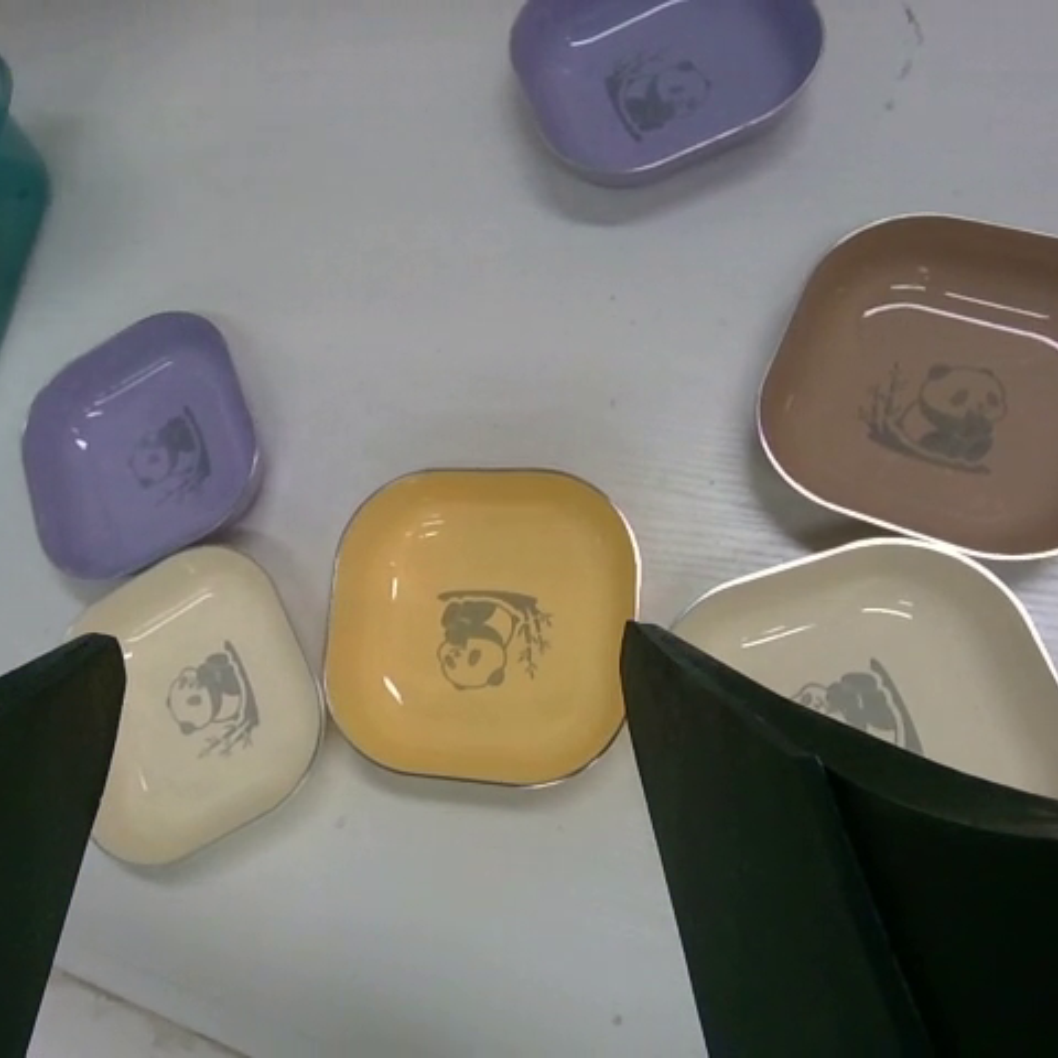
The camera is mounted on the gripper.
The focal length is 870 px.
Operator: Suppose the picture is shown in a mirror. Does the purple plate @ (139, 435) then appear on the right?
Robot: yes
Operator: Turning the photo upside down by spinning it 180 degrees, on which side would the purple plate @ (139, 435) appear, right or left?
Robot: right
